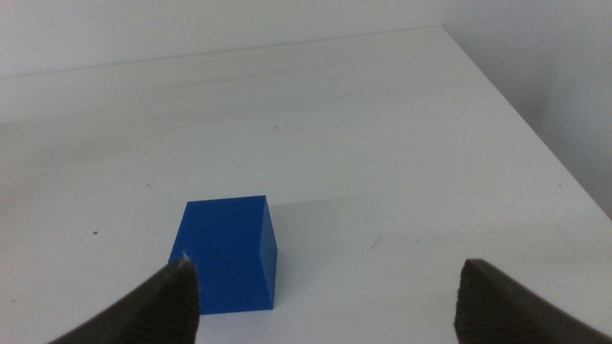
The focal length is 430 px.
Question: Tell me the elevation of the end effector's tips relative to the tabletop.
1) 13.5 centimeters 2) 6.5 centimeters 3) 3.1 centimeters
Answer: 1) 13.5 centimeters

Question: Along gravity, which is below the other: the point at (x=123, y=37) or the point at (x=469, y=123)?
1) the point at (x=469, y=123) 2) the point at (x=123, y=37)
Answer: 1) the point at (x=469, y=123)

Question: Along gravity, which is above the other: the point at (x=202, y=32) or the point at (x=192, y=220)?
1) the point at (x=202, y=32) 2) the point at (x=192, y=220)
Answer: 2) the point at (x=192, y=220)

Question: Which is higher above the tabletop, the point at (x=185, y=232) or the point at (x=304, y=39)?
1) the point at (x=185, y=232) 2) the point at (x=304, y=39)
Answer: 1) the point at (x=185, y=232)

